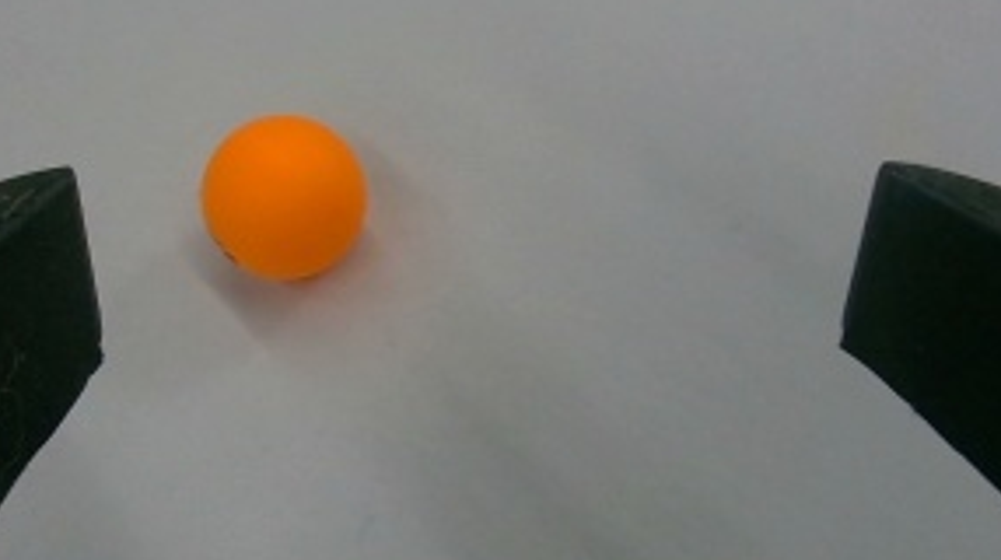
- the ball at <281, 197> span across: 3.8 cm
